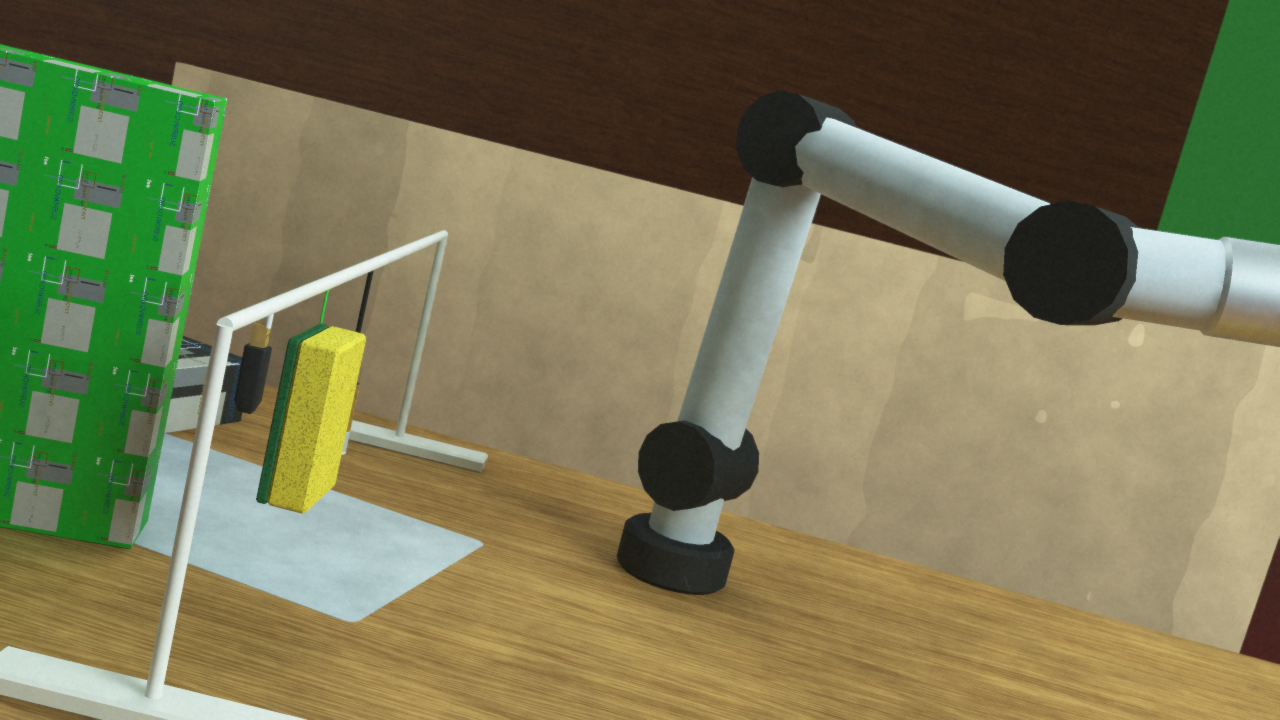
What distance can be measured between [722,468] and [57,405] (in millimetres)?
454

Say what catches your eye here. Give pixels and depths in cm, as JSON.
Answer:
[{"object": "plug", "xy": [253, 370], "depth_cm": 67.8}]

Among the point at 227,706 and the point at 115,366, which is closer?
the point at 227,706

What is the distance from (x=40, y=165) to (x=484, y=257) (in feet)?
2.41

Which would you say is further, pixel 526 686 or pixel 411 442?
pixel 411 442

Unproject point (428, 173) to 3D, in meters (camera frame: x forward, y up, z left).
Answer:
(1.480, 0.207, 0.235)

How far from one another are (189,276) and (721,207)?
0.72 meters

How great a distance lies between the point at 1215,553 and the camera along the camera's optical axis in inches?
56.26

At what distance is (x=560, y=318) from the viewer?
148.4 centimetres

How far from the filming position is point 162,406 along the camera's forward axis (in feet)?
2.73

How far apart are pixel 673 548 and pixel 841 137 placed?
0.32 metres

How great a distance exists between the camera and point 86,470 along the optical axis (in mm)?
813

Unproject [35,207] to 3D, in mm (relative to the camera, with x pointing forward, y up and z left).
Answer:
(776, 89, 353)

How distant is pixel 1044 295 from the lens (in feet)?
2.37

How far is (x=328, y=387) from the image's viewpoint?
0.73 m

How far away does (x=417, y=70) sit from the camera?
4090 millimetres

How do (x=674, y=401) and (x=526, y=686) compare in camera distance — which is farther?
(x=674, y=401)

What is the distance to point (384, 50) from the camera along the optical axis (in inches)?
158.63
